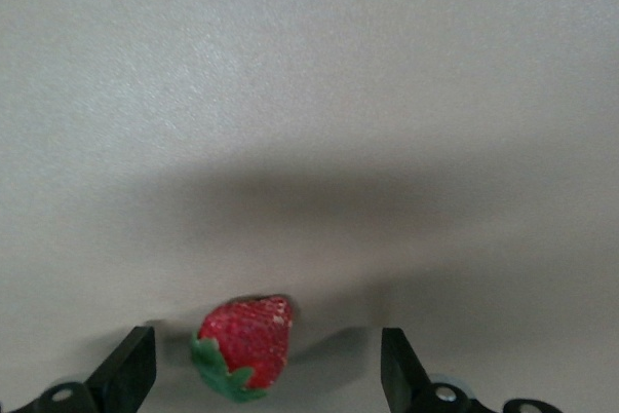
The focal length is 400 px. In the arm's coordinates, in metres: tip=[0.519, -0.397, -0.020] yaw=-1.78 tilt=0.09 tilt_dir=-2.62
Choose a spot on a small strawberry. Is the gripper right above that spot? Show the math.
Small strawberry: pixel (239, 346)
Spot straight below the gripper: (268, 337)
Offset right in the image ≈ -0.009 m
Offset up in the image ≈ 0.013 m (as if seen from straight overhead; perspective puts the point's pixel below the landing spot)
Image right, in the arm's axes = (cos(yaw), sin(yaw)) = (cos(-1.78), sin(-1.78)) = (-0.208, -0.978)
Image up, in the arm's axes = (-sin(yaw), cos(yaw)) = (0.978, -0.208)
Move = offset right × image right + offset up × image up = -0.009 × (-0.208, -0.978) + 0.013 × (0.978, -0.208) = (0.015, 0.006) m
Goal = tip + move = (0.519, -0.397) + (0.015, 0.006) = (0.534, -0.391) m
Distance to move = √(0.015² + 0.006²) = 0.016 m
Lined up (within 0.02 m)? 0.016 < 0.02, so yes
